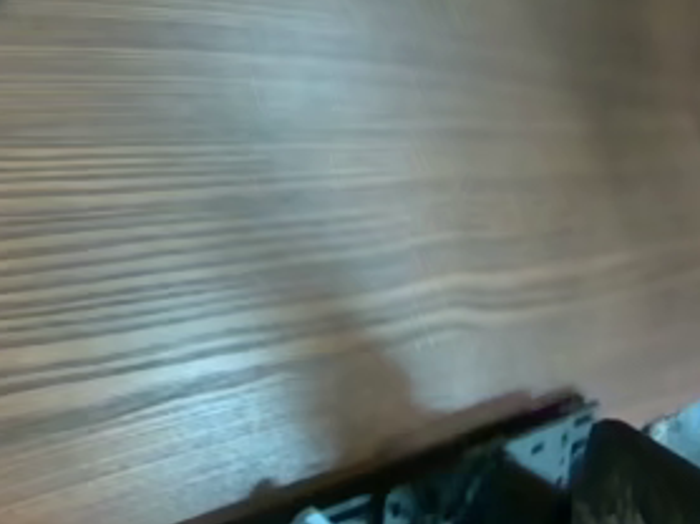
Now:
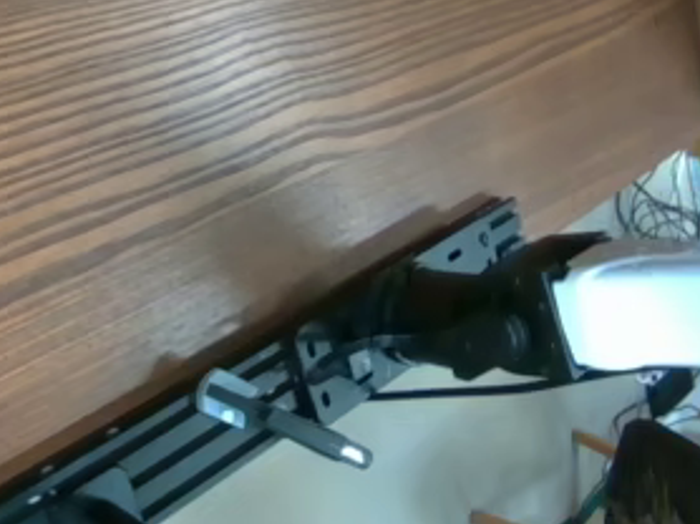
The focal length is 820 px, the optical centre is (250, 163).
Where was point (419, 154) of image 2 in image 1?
[532, 340]
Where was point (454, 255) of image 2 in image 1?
[537, 449]
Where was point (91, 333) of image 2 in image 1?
[216, 445]
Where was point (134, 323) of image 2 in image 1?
[253, 444]
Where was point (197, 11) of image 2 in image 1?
[403, 167]
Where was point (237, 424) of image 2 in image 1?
out of view
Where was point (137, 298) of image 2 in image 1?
[263, 421]
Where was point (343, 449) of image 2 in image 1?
out of view
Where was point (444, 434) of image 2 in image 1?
hidden
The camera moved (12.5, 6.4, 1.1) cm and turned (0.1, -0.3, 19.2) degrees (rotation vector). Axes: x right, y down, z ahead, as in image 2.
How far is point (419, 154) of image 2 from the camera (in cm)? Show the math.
In image 1: (532, 340)
Lens distortion: small
With the camera's turn undone = (532, 340) rotated by (-0.1, 0.3, -19.2) degrees = (580, 238)
Shift in x = 580 - 419 = 161 px
Pixels from centre = 580 - 250 = 330 px
Depth = (focal length · move right - pixels from centre · move ahead) / shift = (820 · 12.5 - 330 · 1.1) / 161 = (10250 - 363) / 161 = 9887 / 161 = 61.4 cm
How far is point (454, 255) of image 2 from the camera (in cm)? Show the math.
In image 1: (537, 449)
Lens distortion: small
With the camera's turn undone = (537, 449) rotated by (-0.1, 0.3, -19.2) degrees = (621, 340)
Shift in x = 621 - 454 = 167 px
Pixels from centre = 621 - 250 = 371 px
Depth = (focal length · move right - pixels from centre · move ahead) / shift = (820 · 12.5 - 371 · 1.1) / 167 = (10250 - 408.1) / 167 = 9841.9 / 167 = 58.9 cm
